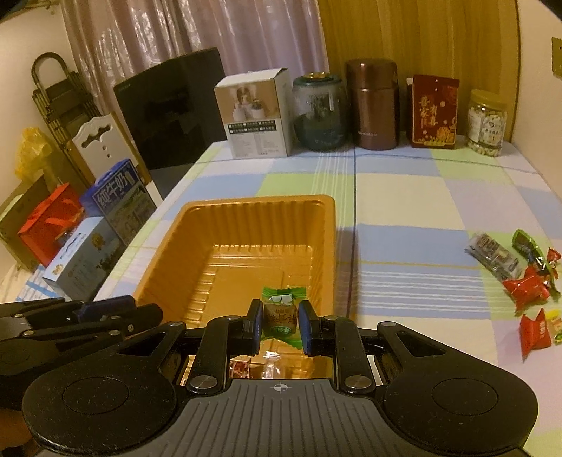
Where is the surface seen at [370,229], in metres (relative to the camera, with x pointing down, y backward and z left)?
(-0.021, -0.356, -0.130)

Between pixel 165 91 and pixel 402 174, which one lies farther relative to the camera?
pixel 165 91

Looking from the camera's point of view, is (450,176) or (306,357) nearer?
(306,357)

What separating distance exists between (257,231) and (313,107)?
0.307m

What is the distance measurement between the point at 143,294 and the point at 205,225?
145 mm

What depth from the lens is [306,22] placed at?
987mm

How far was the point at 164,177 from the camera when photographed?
931mm

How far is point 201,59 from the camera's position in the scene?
687mm

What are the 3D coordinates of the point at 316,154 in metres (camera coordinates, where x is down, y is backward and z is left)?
(-0.196, -0.544, -0.083)

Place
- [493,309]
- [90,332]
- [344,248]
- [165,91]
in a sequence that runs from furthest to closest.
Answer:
[165,91] > [344,248] > [493,309] > [90,332]

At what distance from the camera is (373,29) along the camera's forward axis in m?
0.401

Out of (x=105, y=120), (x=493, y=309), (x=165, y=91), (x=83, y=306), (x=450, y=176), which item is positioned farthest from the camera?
(x=105, y=120)

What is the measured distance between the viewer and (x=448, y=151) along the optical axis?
1.536 feet

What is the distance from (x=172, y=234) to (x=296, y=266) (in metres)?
0.166

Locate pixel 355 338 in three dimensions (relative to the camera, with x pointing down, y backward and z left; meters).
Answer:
(0.030, -0.079, -0.025)

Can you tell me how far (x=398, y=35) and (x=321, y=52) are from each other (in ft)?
2.877

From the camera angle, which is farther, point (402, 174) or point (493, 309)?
point (402, 174)

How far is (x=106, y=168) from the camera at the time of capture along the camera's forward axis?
43.86 inches

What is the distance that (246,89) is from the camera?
456 millimetres

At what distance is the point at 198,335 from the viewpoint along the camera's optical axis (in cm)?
8.8

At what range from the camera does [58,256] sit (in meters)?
0.610

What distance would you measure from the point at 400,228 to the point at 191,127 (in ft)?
2.306

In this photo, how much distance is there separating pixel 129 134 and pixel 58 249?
2.655 feet
